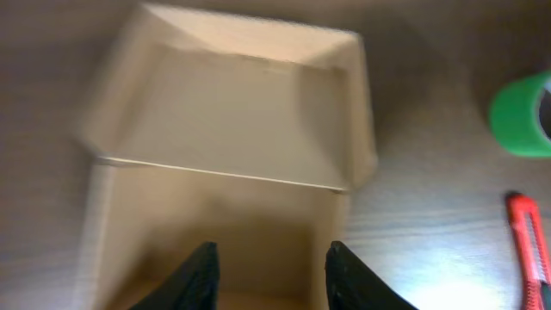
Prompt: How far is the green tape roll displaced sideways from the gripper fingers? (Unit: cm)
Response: right 24.2 centimetres

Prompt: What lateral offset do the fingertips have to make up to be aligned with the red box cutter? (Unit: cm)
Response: right 27.6 centimetres

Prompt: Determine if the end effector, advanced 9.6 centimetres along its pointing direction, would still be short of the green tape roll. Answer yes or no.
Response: yes

